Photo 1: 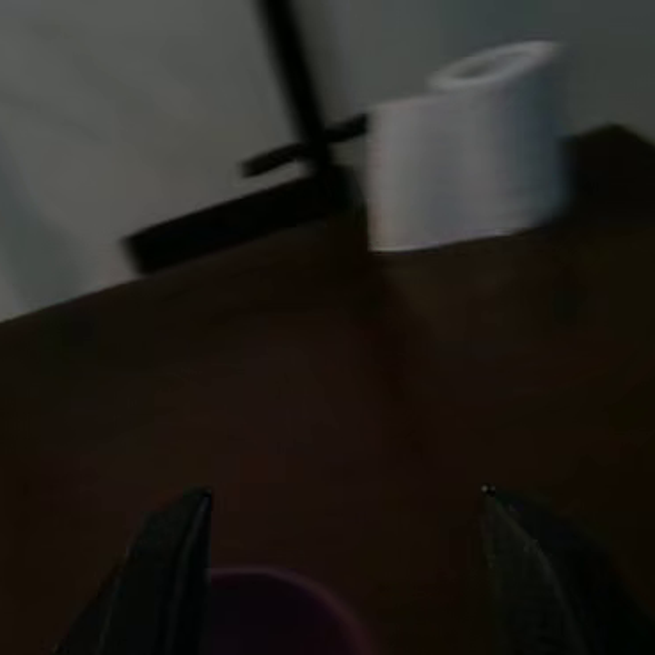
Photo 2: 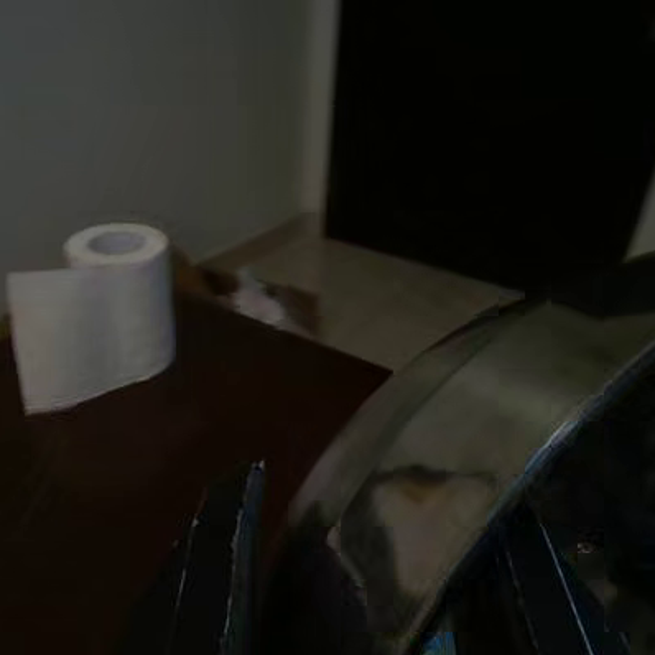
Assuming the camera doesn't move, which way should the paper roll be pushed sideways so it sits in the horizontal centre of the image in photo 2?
right
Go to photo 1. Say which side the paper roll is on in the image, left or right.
right
